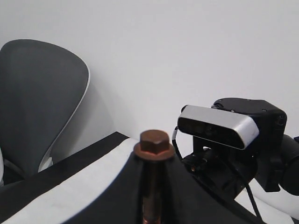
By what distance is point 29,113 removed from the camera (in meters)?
0.827

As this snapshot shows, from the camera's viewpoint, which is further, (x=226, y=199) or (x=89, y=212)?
(x=226, y=199)

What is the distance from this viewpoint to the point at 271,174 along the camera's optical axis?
0.256 m

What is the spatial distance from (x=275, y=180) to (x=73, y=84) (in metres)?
0.656

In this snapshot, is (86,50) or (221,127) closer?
(221,127)

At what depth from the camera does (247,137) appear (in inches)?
7.74

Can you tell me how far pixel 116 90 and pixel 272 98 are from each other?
506 mm

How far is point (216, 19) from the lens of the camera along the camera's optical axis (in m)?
0.637

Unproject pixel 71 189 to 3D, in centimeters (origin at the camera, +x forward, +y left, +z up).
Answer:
(55.7, 18.7, -20.9)

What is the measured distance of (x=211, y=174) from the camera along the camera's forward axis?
0.743 ft

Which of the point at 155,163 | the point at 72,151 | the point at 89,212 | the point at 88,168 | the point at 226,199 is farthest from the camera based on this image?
the point at 72,151

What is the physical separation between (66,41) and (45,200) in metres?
0.590

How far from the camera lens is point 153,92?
0.784 metres

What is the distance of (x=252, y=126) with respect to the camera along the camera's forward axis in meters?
0.200

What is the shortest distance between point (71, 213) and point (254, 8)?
0.647 m

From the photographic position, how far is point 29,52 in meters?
0.889

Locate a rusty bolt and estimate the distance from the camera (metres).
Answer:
(154, 146), 0.098 metres

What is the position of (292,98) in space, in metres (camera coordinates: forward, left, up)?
(0.612, -0.373, 0.010)
